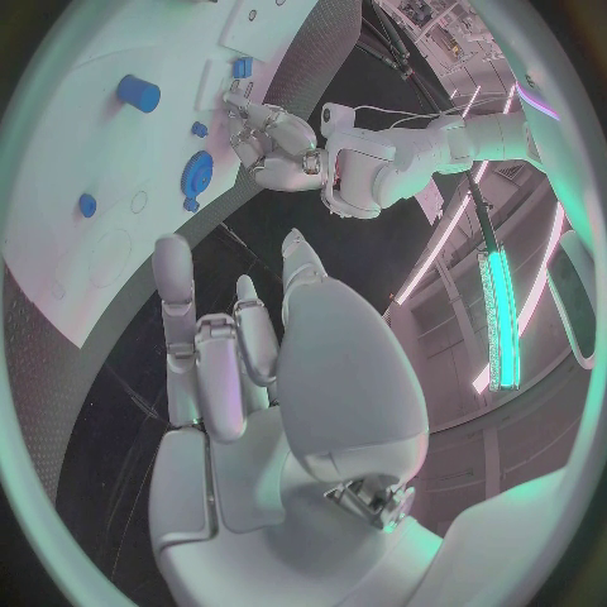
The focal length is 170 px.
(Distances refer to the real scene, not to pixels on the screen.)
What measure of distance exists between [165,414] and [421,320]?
3.424 m

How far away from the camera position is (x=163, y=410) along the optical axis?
0.540 meters

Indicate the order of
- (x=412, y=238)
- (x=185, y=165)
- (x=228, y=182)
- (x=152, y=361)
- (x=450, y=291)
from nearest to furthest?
(x=185, y=165) < (x=228, y=182) < (x=152, y=361) < (x=412, y=238) < (x=450, y=291)

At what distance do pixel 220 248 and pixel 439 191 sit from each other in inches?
59.28

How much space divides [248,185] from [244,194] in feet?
0.099

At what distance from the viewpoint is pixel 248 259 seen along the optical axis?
3.330ft

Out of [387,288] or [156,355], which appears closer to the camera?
[156,355]

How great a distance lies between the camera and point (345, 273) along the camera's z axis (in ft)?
3.689

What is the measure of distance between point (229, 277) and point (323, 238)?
598 millimetres

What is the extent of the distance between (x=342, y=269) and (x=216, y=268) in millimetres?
784

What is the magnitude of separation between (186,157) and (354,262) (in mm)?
1067

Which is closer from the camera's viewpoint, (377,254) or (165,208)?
(165,208)

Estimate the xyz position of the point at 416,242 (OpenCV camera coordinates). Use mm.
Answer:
(850, -355, 1018)

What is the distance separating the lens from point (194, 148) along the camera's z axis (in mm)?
172

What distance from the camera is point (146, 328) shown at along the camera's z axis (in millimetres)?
564

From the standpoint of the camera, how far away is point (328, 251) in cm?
107.0

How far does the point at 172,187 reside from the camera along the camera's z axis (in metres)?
0.179

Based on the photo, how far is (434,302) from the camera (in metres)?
2.334

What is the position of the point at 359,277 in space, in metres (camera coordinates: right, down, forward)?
(0.429, -0.147, 1.133)

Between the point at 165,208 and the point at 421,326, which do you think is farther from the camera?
the point at 421,326

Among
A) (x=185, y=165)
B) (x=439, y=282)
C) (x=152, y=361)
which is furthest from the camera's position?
(x=439, y=282)

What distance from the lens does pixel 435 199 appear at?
2.884 ft

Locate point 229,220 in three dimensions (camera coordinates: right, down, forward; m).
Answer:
(-0.434, -0.424, 0.984)
